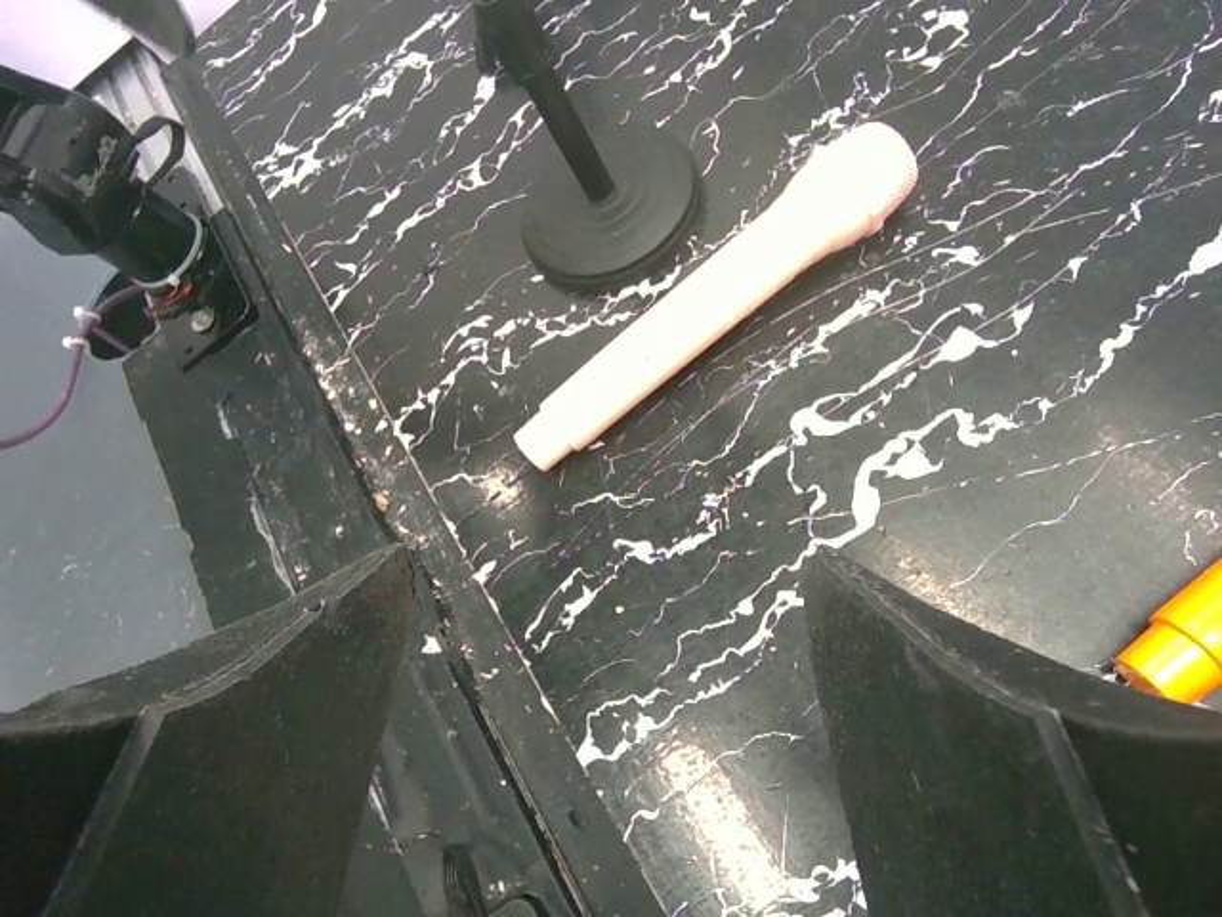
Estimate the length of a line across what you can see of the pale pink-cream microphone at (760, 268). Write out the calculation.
Physical span ≈ 23.0 cm
Endpoints: (545, 468), (901, 138)
Apparent span = √((901 − 545)² + (468 − 138)²) = 485 px
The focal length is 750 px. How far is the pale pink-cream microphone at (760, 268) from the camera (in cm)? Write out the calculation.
Distance from the camera = focal length × physical span ÷ apparent span = 750 × 23.0 ÷ 485 = 35.6 cm
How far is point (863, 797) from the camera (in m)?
0.114
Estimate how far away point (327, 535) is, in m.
0.434
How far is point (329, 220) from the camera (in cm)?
52.6
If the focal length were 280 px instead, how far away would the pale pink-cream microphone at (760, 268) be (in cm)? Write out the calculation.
Distance from the camera = focal length × physical span ÷ apparent span = 280 × 23.0 ÷ 485 = 13.3 cm
